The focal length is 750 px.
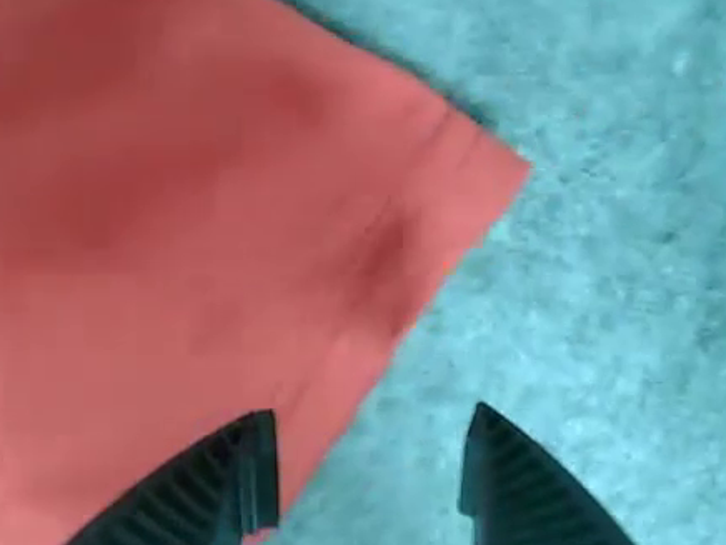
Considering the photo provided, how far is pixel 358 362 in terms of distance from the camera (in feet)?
0.527

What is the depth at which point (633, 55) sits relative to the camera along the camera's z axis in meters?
0.144

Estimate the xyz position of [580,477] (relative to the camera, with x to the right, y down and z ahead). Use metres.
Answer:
(0.049, 0.047, 0.173)

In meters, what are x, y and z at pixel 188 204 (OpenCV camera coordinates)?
(-0.033, -0.013, 0.140)

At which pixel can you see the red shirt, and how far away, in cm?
(42,235), 14.0 cm

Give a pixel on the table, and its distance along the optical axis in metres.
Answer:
[656, 152], 0.150 metres

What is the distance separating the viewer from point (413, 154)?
13.7cm

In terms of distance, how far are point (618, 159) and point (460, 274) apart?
0.122ft

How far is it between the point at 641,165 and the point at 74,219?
110mm

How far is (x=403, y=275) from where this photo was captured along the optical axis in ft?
0.475

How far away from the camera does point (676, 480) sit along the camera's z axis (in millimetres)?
174

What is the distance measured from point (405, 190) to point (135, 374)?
0.228 ft

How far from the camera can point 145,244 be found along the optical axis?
5.59 inches

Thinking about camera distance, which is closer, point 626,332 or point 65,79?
point 65,79

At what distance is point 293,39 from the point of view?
0.133 meters

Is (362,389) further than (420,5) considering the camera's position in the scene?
Yes

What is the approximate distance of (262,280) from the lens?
14.5 centimetres
